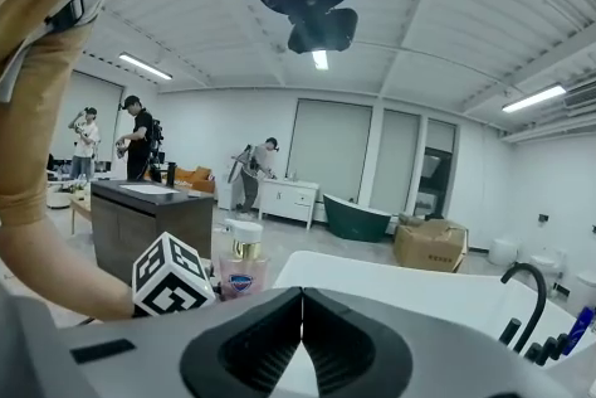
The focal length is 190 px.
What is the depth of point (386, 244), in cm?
313.0
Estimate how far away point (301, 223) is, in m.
3.69
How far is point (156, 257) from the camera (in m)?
0.17
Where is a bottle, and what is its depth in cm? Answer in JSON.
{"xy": [243, 270], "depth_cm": 23.8}
